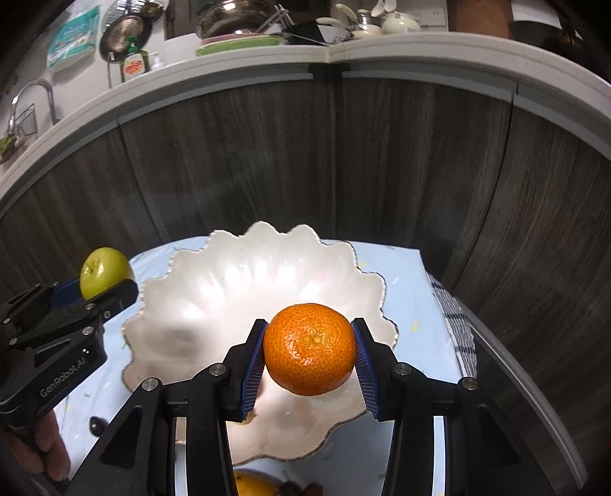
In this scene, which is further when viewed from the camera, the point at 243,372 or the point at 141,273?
the point at 141,273

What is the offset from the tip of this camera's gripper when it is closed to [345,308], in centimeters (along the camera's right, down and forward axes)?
(4.0, 1.6, 13.3)

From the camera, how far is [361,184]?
1.586 feet

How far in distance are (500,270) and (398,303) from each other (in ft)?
0.518

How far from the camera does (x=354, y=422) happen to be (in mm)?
187

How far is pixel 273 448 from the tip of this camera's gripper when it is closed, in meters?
0.112

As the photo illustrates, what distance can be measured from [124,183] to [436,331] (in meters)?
0.581

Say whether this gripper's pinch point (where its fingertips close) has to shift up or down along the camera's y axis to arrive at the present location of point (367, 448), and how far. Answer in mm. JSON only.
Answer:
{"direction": "down", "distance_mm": 139}

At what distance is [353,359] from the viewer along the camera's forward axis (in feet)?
0.319

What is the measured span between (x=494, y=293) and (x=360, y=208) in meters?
0.346

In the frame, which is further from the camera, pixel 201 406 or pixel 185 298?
pixel 185 298

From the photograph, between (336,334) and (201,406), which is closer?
(201,406)

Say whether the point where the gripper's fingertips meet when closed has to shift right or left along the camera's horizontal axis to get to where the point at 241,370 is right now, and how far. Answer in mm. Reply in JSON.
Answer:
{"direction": "left", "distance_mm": 27}

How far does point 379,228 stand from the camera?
0.483m

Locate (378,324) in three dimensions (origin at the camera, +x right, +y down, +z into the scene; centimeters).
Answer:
(6.6, 5.9, 21.2)

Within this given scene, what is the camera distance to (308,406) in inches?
7.63

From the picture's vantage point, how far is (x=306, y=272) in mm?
303

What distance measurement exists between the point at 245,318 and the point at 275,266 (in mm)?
81

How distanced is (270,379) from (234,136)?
0.429 metres

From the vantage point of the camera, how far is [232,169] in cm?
44.7

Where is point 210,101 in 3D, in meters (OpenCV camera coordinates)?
(-0.184, -0.301, 0.337)

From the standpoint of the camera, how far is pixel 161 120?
0.313 meters

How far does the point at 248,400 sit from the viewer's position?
0.074 m

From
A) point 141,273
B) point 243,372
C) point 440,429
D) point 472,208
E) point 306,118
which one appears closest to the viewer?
point 243,372

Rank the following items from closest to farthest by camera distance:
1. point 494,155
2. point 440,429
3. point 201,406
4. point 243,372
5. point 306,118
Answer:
point 201,406
point 243,372
point 440,429
point 494,155
point 306,118

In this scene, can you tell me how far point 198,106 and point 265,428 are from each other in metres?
0.500

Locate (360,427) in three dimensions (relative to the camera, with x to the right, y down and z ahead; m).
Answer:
(0.049, 0.160, 0.182)
